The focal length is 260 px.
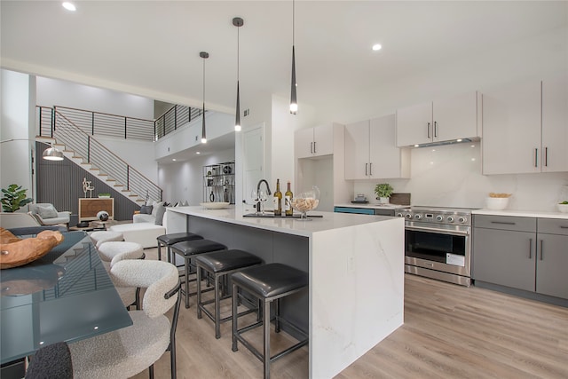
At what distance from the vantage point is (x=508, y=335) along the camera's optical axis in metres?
2.08

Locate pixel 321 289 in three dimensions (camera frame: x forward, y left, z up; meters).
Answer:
(1.53, -0.22, -0.58)

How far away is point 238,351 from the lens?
189cm

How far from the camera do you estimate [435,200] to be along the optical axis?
12.7ft

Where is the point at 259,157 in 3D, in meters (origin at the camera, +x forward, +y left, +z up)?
(5.12, 0.47, 0.62)

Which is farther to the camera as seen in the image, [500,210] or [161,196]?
[161,196]

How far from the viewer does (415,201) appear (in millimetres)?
4082

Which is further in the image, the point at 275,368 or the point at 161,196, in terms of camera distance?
the point at 161,196

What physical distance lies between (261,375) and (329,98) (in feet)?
15.1

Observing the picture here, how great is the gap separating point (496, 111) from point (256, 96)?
3700mm

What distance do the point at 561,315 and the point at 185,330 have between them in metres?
3.34

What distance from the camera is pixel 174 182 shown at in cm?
1215

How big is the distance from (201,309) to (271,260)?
835mm

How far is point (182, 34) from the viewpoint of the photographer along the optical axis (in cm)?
304

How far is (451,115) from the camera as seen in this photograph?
132 inches

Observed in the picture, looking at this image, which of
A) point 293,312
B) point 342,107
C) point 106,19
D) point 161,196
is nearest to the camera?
point 293,312

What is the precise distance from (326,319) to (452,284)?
8.05 ft

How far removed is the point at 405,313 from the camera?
2445 millimetres

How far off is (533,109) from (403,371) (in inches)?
120

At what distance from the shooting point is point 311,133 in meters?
4.84

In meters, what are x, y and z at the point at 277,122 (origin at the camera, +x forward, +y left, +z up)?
(4.94, 0.12, 1.24)

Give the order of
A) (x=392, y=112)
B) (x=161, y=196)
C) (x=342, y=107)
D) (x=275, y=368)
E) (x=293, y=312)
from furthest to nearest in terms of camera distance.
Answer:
(x=161, y=196) > (x=342, y=107) > (x=392, y=112) > (x=293, y=312) > (x=275, y=368)
